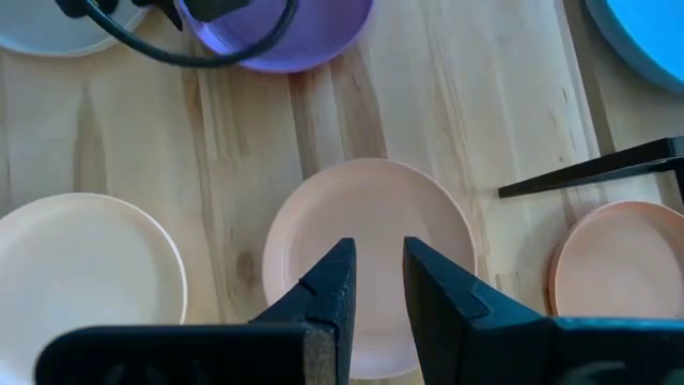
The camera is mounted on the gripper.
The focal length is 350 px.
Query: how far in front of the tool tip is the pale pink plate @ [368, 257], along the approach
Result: Approx. 0.201 metres.
